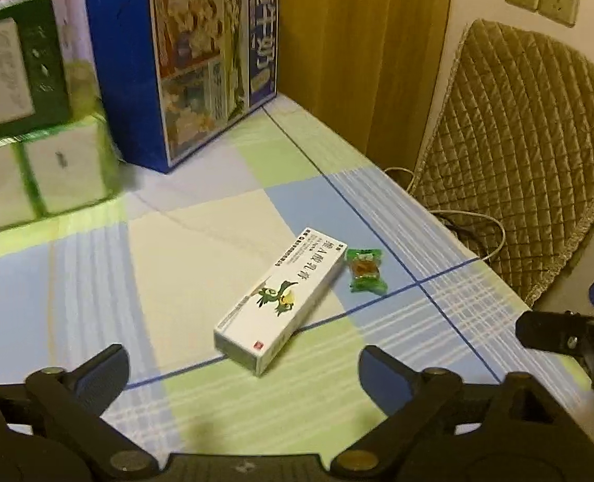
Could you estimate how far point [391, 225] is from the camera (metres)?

About 0.386 m.

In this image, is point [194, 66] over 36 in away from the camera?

nope

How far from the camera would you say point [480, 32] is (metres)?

Close to 0.652 m.

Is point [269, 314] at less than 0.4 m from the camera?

yep

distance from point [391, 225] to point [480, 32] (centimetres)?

Somewhere around 56.9 cm.

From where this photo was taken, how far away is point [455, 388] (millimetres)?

I'd say 85 mm.

